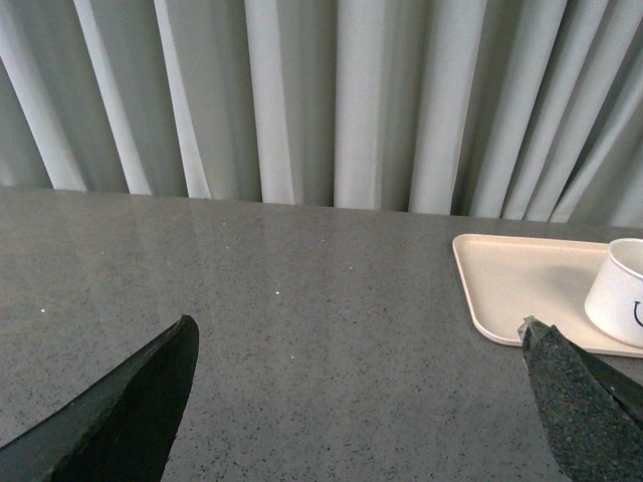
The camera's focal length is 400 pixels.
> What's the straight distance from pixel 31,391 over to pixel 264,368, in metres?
0.217 m
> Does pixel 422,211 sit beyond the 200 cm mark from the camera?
no
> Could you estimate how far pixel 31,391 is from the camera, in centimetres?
37.2 cm
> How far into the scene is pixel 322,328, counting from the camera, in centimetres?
44.7 cm
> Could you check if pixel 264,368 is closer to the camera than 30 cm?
no
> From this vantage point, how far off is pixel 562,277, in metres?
0.533 m
